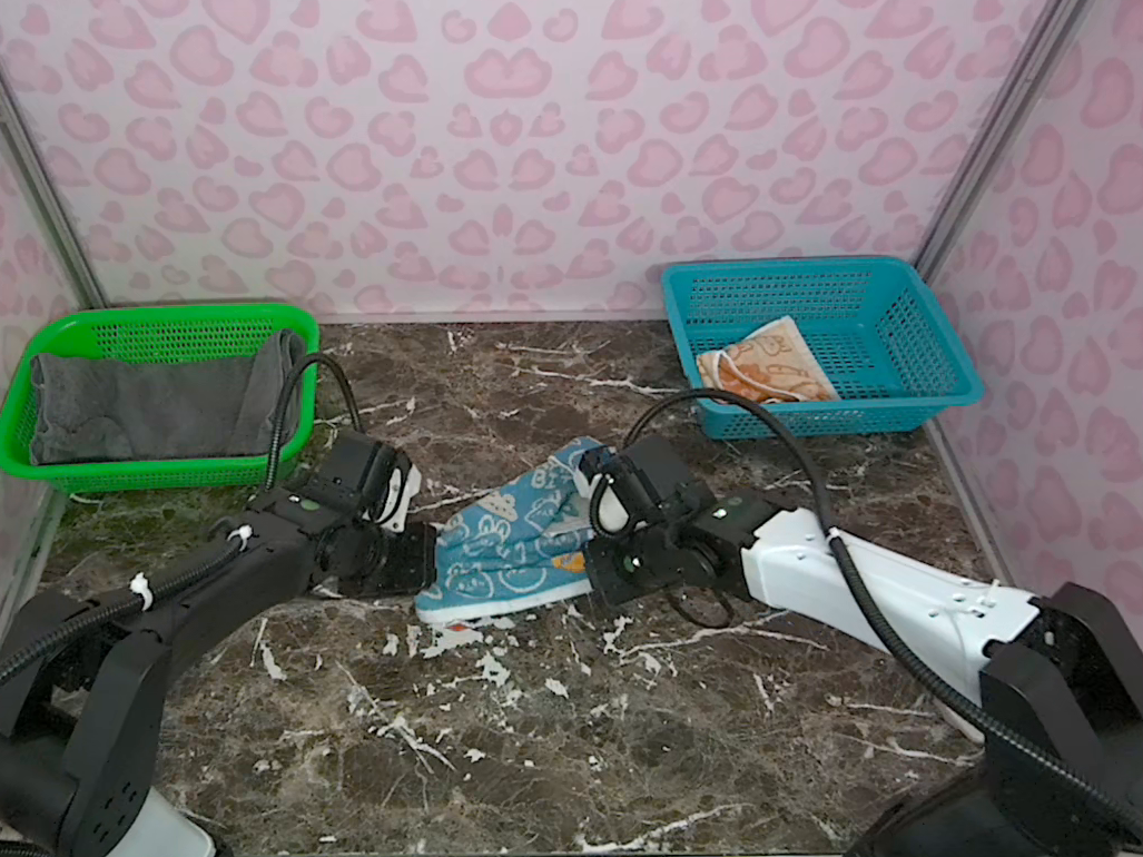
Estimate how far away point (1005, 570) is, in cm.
101.9
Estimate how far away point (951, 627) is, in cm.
48.6
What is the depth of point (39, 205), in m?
1.068
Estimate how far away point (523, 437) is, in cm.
109.6
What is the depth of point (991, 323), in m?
1.075
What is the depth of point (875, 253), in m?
1.192
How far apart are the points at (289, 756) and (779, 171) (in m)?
0.913
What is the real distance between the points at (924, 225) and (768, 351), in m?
0.274
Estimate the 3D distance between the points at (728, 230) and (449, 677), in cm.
70.7
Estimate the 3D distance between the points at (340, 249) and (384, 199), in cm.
10.8
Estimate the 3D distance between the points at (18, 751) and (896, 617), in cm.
51.9
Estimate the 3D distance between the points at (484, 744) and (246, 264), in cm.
71.4
